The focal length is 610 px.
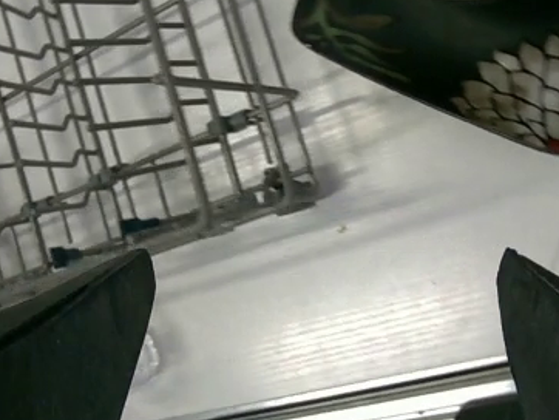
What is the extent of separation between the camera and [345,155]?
38.7 cm

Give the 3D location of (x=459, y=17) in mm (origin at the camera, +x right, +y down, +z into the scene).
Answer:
(98, -105, 319)

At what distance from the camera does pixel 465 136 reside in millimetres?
349

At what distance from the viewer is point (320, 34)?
0.356 meters

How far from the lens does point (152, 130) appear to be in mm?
454

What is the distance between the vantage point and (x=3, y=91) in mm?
515

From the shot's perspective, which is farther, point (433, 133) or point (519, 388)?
point (433, 133)

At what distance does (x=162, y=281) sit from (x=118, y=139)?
11.2 cm

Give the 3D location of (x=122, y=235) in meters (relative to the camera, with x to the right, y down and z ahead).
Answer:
(-0.113, 0.018, 0.458)

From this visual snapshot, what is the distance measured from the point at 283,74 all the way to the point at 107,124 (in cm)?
13.0

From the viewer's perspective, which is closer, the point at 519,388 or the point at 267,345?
the point at 519,388

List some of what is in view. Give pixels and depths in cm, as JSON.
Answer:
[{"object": "black square plate", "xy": [518, 27], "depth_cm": 30.4}]

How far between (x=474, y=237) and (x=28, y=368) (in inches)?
11.78

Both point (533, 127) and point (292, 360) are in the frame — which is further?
point (292, 360)

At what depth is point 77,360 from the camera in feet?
0.377

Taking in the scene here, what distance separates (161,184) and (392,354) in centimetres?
20.7

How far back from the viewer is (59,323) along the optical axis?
108 mm

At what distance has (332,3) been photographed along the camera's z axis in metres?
0.351
